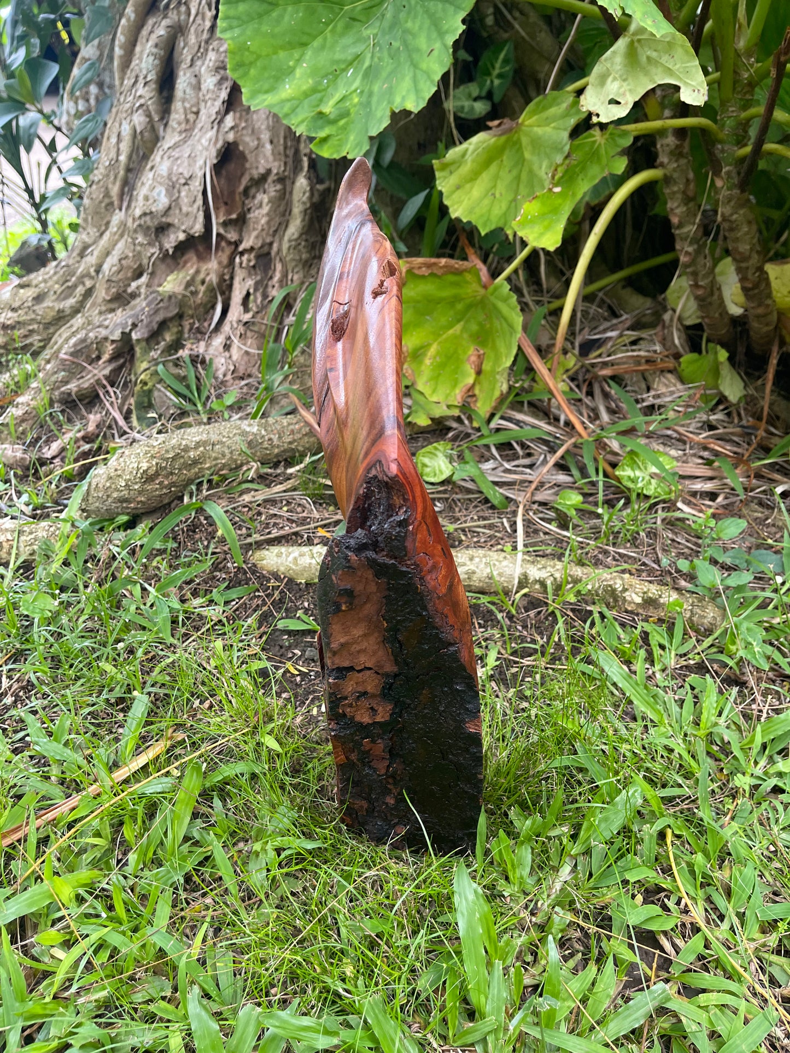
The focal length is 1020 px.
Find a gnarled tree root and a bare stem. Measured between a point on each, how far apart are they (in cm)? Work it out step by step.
Gnarled tree root: at (533, 579), depth ≈ 81.3 cm
Bare stem: at (594, 245), depth ≈ 91.0 cm
Gap across the image ≈ 30.3 cm
Depth gap = 91.0 − 81.3 = 9.7 cm
Straight-line distance = √(gap across the image² + depth gap²) = √(30.3² + 9.7²) = 31.8 cm
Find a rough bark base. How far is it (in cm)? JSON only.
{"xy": [397, 693], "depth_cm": 56.0}
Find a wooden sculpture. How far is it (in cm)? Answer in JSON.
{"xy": [387, 570], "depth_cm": 51.6}
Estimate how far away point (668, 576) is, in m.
0.823
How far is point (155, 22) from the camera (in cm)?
106.5
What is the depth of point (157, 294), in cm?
102.5
